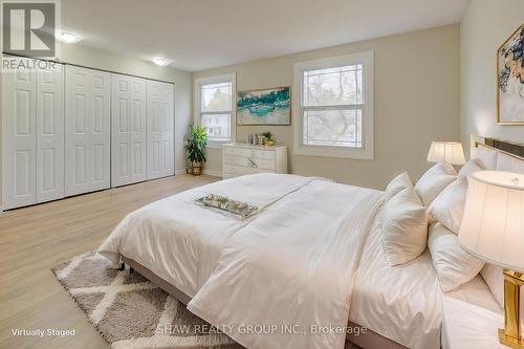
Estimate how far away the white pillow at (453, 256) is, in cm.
113.6
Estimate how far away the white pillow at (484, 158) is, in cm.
166.6
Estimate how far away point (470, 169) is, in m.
1.659
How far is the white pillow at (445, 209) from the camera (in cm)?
134.1
